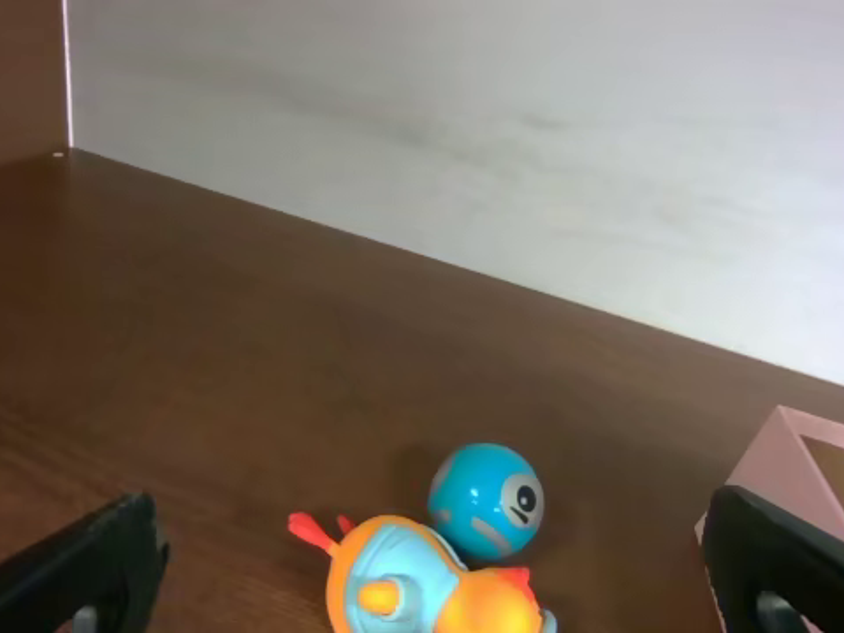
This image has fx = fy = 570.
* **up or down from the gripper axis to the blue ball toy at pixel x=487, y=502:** down
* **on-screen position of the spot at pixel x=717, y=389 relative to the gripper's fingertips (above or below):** above
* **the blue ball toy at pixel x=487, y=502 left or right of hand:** right
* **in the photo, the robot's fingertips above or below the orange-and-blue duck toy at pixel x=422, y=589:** above
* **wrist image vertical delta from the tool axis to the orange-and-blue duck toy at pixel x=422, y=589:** down 4.8 in
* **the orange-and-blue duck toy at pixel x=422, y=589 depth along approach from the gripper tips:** 3.3 in
